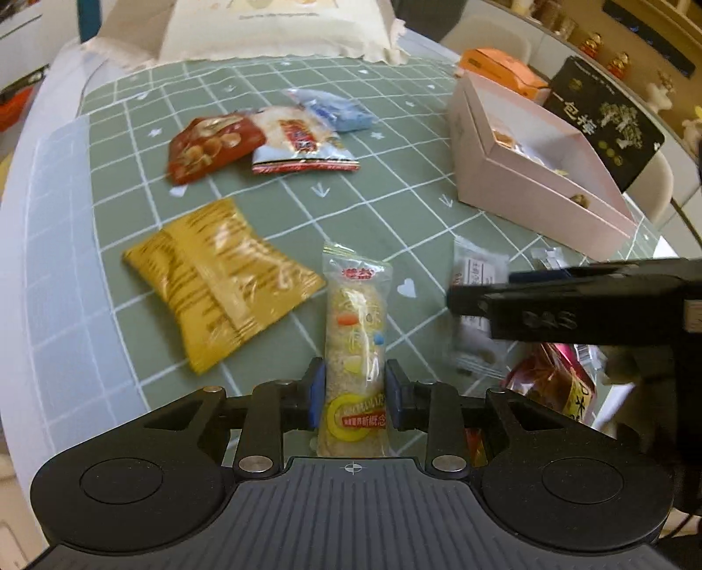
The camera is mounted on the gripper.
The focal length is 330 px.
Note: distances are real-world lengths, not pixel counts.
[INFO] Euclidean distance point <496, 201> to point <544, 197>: 4 cm
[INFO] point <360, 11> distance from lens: 38 cm
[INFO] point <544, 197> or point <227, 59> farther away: point <227, 59>
